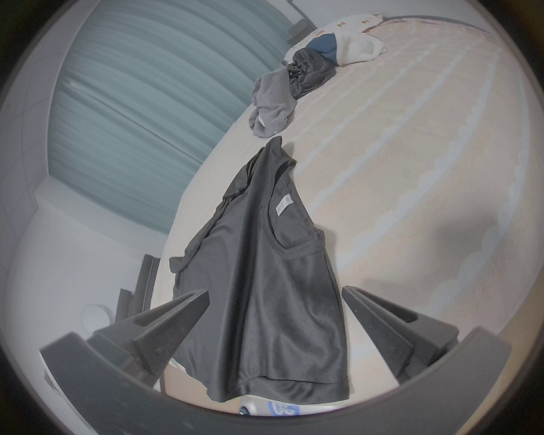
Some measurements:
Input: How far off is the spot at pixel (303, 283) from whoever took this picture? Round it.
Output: Roughly 14 centimeters.
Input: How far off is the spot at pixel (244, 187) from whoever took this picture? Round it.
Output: Roughly 31 centimeters.
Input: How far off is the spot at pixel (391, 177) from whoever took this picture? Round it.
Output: Roughly 12 centimeters.
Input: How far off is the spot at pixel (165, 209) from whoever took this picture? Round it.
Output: Roughly 187 centimeters.
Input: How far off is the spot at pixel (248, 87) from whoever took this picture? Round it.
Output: Roughly 108 centimeters.
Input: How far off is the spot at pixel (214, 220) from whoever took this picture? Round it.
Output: Roughly 36 centimeters.
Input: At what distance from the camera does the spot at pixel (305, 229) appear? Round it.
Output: Roughly 16 centimeters.
